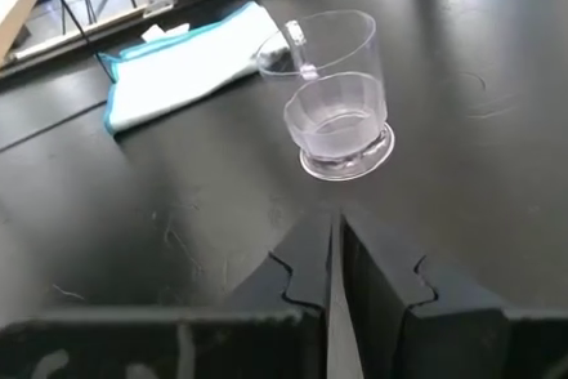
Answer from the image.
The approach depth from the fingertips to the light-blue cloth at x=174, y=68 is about 0.37 m.
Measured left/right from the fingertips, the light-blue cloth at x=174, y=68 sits 0.15 m to the left.
